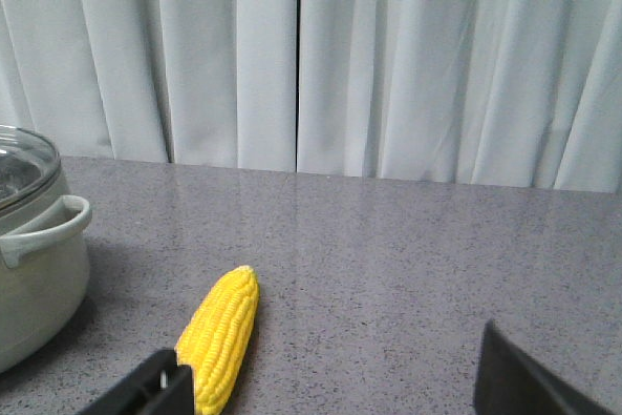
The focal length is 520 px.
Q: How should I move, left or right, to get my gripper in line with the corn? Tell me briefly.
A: I'm going with left.
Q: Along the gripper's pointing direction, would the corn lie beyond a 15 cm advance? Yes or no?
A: Yes.
